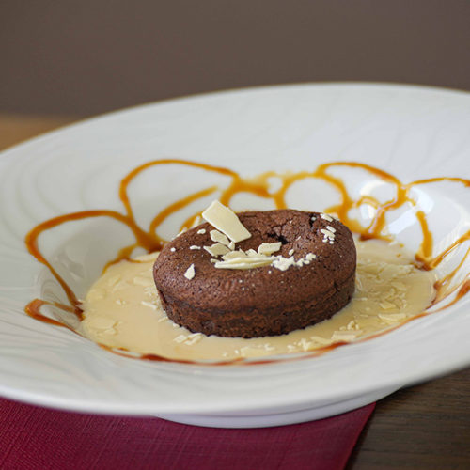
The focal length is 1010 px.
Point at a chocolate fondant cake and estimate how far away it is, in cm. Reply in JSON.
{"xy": [264, 287], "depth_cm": 35.1}
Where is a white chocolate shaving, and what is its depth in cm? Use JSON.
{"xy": [226, 222], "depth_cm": 38.5}
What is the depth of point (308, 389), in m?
0.286
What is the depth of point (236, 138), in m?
0.478
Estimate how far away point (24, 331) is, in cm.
34.0
